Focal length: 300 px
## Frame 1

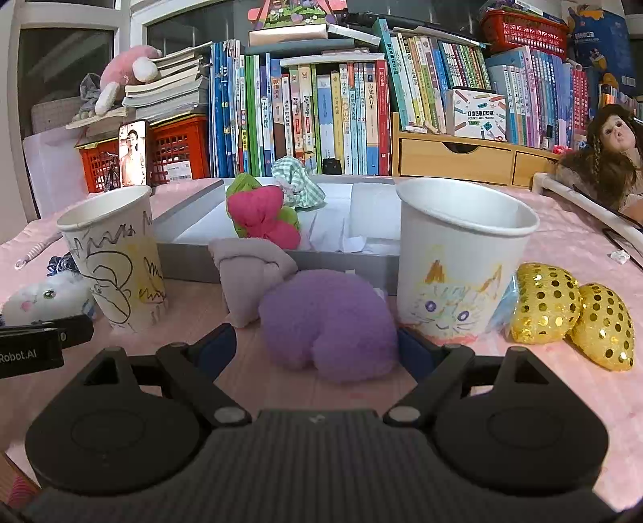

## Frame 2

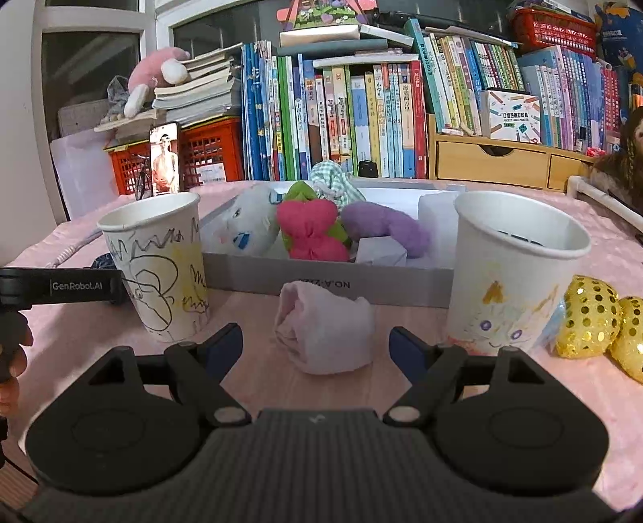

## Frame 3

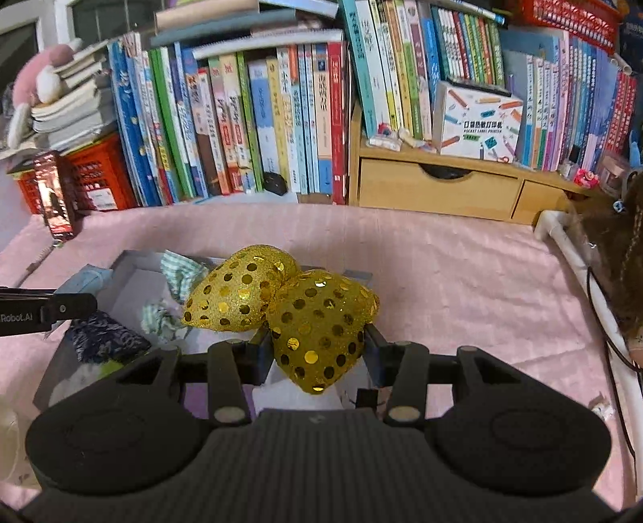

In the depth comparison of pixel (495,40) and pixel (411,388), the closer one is pixel (411,388).
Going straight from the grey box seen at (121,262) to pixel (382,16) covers 46cm.
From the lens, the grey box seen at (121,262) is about 30cm away.
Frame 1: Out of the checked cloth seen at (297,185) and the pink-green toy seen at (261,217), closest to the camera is the pink-green toy.
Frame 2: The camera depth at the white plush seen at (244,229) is 23cm.
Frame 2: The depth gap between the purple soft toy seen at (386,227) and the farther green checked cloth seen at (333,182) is 11cm.
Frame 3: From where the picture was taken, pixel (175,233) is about 39cm away.
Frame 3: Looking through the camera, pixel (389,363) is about 10cm away.
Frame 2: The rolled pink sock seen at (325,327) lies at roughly 14cm from the camera.
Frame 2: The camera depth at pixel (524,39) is 40cm.
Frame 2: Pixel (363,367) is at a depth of 16cm.
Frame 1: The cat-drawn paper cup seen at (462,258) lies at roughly 11cm from the camera.
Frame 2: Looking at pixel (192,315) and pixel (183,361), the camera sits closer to pixel (183,361).
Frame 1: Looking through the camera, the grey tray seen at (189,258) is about 22cm away.
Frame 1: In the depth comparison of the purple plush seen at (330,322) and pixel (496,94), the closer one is the purple plush seen at (330,322).
